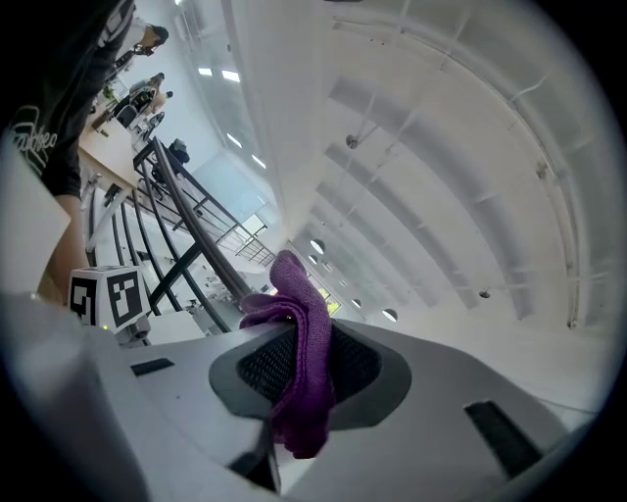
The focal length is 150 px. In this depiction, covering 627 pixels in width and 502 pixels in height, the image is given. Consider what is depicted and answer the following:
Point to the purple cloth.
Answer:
(305, 392)

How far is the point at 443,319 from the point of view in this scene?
347.2 cm

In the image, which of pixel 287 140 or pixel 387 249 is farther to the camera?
pixel 387 249

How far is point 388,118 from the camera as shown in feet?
5.469

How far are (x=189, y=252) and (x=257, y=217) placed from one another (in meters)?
5.535

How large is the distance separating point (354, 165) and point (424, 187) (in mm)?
1645

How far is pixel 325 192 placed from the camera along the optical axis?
4720 mm

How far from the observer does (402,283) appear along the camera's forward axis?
4.697 meters

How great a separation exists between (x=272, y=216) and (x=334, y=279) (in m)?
4.473

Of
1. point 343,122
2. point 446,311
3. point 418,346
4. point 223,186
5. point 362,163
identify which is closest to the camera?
point 418,346

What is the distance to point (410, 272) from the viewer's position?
4236 mm

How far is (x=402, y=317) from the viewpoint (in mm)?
5359

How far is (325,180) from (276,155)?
6.353 ft

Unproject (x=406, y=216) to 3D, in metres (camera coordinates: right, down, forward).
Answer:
(2.133, -0.706, 3.057)

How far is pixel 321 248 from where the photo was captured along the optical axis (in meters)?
4.346

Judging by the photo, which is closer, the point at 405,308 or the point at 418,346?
the point at 418,346

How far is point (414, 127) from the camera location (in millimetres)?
1537

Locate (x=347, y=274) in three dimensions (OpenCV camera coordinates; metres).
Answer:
(1.691, 1.370, 7.254)
